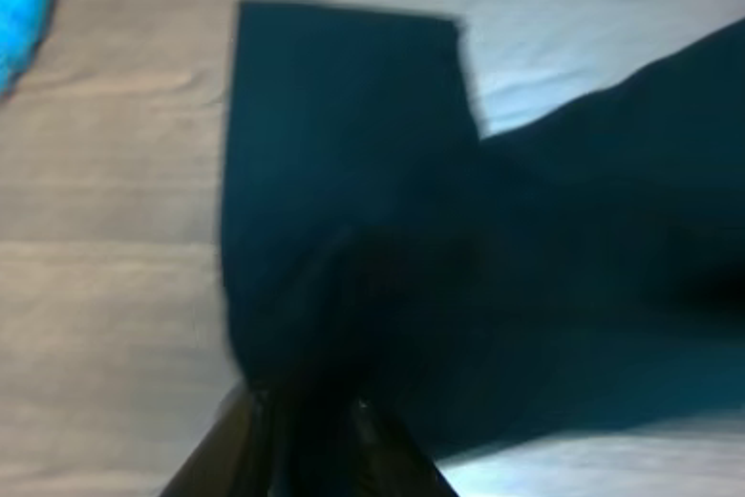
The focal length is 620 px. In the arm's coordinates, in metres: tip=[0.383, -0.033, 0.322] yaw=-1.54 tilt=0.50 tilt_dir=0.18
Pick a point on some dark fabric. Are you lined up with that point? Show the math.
Dark fabric: at (638, 262)
Going straight down, the gripper lands at: (352, 273)
Gap right in the image ≈ 0.182 m
Gap up in the image ≈ 0.010 m
Image right, in the arm's axes = (cos(yaw), sin(yaw)) = (cos(-1.54), sin(-1.54)) = (0.031, -1.000)
Image up, in the arm's axes = (-sin(yaw), cos(yaw)) = (1.000, 0.031)
Move = gap right × image right + gap up × image up = 0.182 × (0.031, -1.000) + 0.010 × (1.000, 0.031) = (0.016, -0.182) m
Goal = tip + move = (0.383, -0.033) + (0.016, -0.182) = (0.399, -0.215) m
Length of the move = √(0.016² + (-0.182)²) = 0.183 m
Lined up (within 0.02 m)? 0.183 ≥ 0.02, so no
